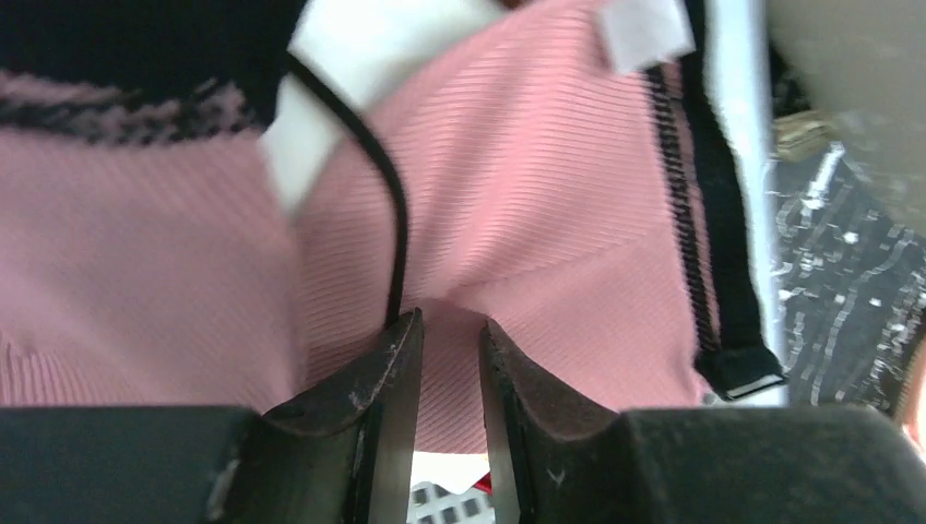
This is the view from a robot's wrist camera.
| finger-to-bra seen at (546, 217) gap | 0.05 m. |
